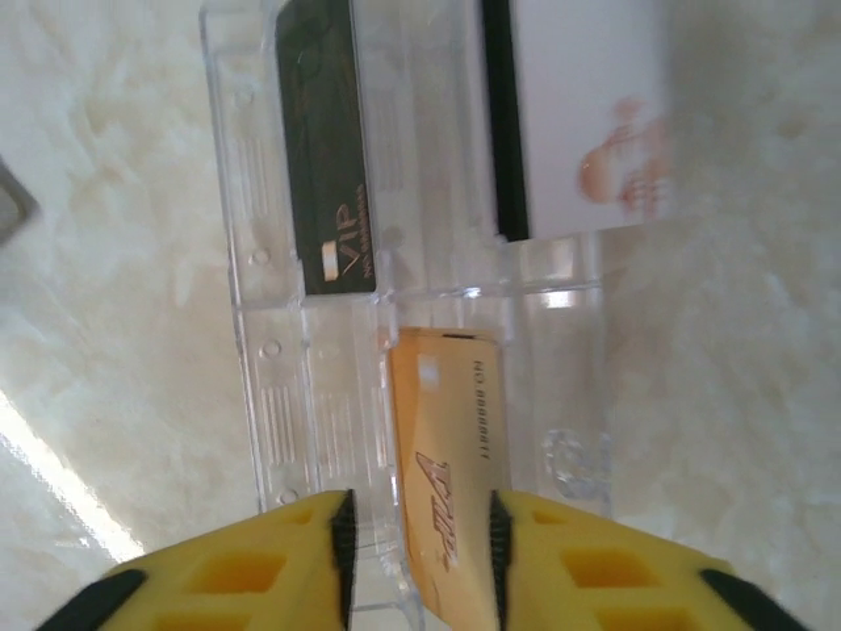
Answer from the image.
Sweeping the white card near [578, 105] closer to the dark card near [322, 145]: fingers go on which side of the white card near [578, 105], left or right, in the camera view?
A. left
B. right

B

In top-left-origin pixel coordinates, would checking whether the y of the white card near [578, 105] is below the y of the gold credit card near [447, 447] numerically return true?
A. yes
B. no

A

If the gold credit card near [447, 447] and the white card near [578, 105] swapped places, on which side of the white card near [578, 105] would the gold credit card near [447, 447] then be in the image, right or left?
A. right
B. left

A

Scanning upward from the bottom edge of the image, which of the white card near [578, 105] or the gold credit card near [447, 447] do you hit first?
A. the gold credit card
B. the white card

A

